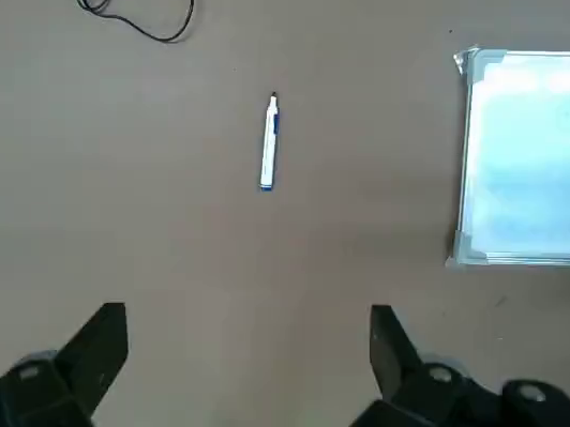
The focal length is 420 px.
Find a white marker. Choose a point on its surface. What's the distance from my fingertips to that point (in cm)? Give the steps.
Where the fingertips would meet: at (250, 310), depth ≈ 15.6 cm
White marker: at (272, 111), depth ≈ 57.7 cm
Ahead = object depth - fingertip depth = 57.7 - 15.6 = 42.1 cm
Right of the fingertips ≈ 0.8 cm
Down from the fingertips ≈ -14.0 cm
Straight-line distance = √(ahead² + right² + down²) = √(42.1² + 0.8² + (-14.0)²) = 44.4 cm
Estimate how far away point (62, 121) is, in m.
0.594
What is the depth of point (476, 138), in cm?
56.7
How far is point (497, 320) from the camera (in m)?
0.604
